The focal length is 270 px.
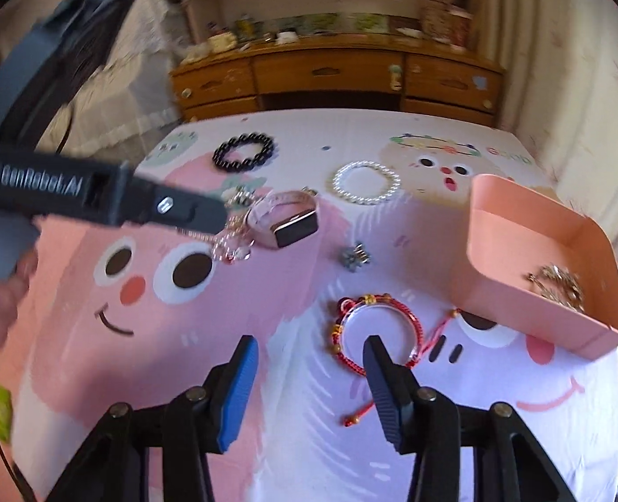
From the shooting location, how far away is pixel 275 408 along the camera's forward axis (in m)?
0.151

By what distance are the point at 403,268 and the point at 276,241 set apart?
106 mm

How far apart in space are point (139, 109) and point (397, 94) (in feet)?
3.148

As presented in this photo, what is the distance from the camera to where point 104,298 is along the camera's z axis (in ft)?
0.730

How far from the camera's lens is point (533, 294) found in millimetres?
128

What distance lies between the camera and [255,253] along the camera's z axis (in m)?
0.234

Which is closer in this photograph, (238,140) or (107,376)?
(107,376)

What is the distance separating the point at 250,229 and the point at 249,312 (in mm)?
83

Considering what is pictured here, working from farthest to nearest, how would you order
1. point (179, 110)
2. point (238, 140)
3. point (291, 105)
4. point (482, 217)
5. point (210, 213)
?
1. point (179, 110)
2. point (291, 105)
3. point (238, 140)
4. point (482, 217)
5. point (210, 213)

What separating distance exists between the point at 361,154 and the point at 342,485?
0.332m

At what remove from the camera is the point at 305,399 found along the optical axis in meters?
0.153

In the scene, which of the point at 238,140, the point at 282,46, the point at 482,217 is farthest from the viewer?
the point at 282,46

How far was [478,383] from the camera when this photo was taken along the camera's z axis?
0.464 feet

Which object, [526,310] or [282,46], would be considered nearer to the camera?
[526,310]

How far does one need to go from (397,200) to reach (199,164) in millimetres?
272

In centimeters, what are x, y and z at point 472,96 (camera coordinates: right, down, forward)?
(53.1, -52.1, 66.6)

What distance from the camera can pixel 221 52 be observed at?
805 mm

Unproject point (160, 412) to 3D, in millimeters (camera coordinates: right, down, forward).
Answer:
(-45, 47, 61)

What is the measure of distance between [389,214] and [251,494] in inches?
10.00

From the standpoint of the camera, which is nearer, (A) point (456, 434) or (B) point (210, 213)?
(A) point (456, 434)

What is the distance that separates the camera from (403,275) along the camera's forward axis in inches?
8.03

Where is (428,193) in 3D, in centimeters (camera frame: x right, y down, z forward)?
(12.6, -6.2, 26.3)

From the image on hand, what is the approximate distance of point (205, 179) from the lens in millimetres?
323
